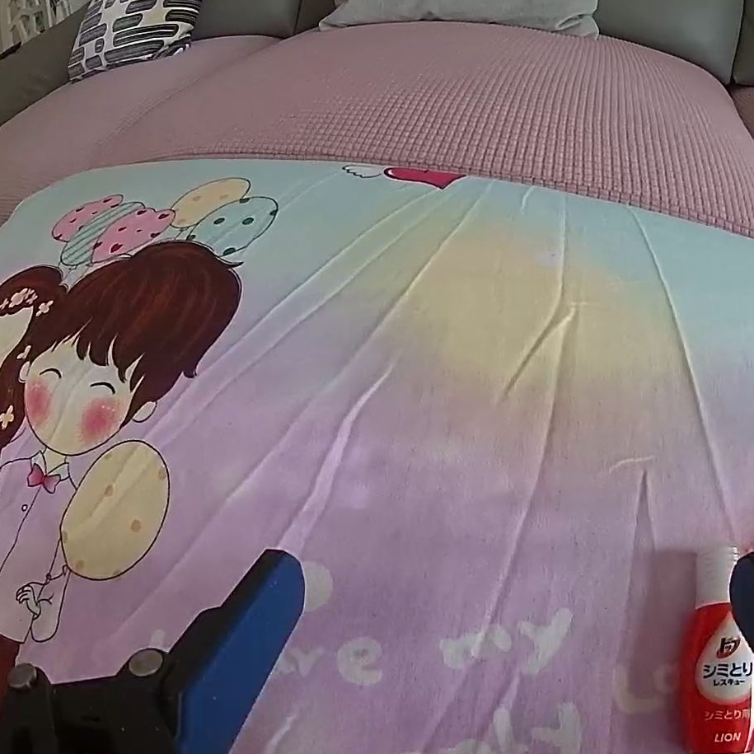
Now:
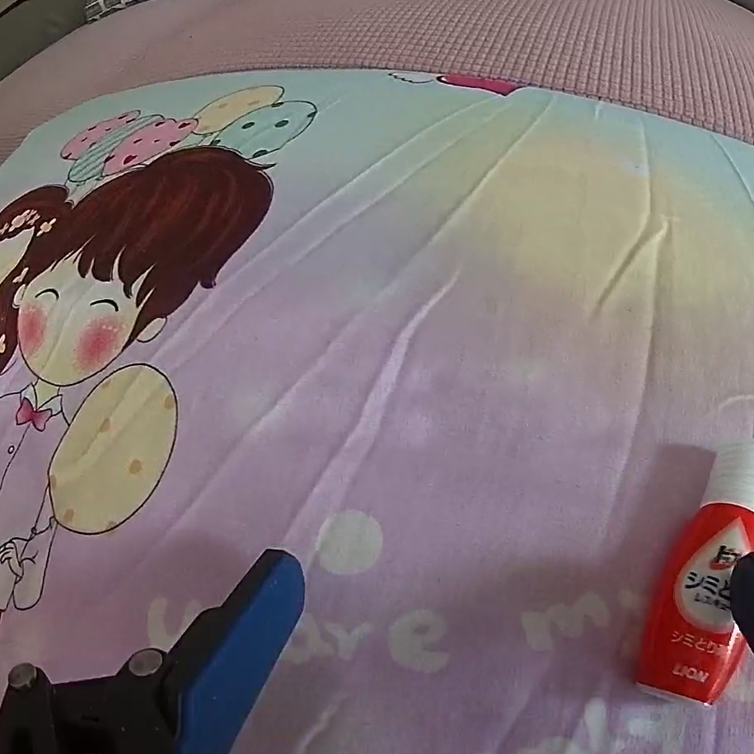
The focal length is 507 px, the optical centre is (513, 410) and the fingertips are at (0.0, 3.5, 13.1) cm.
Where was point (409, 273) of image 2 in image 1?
[353, 366]
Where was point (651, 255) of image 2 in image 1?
[557, 340]
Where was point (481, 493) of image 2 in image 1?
[407, 545]
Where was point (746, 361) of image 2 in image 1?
[637, 428]
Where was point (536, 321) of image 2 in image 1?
[454, 406]
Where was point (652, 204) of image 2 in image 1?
[562, 292]
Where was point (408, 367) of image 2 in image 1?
[350, 447]
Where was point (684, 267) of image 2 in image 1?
[586, 348]
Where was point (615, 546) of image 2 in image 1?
[515, 586]
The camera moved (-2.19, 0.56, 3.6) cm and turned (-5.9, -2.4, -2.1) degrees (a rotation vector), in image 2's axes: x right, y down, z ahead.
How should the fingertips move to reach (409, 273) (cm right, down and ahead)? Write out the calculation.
Same point in image 1: (353, 366)
Lens distortion: too large to triangulate
Depth ~ 16.8 cm
Right of the camera ~ -3.6 cm
Down from the camera ~ -4.8 cm
Offset = (right, down, depth) - fingertips = (-3.6, -4.8, 16.8) - (0.0, 3.5, 13.1) = (-3.6, -8.3, 3.7) cm
Between the fingers? no
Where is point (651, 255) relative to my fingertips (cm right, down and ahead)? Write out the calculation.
Same point in image 1: (557, 340)
Lens distortion: too large to triangulate
Depth ~ 18.0 cm
Right of the camera ~ 5.2 cm
Down from the camera ~ -5.9 cm
Offset = (right, down, depth) - fingertips = (5.2, -5.9, 18.0) - (0.0, 3.5, 13.1) = (5.2, -9.4, 4.9) cm
Between the fingers? no
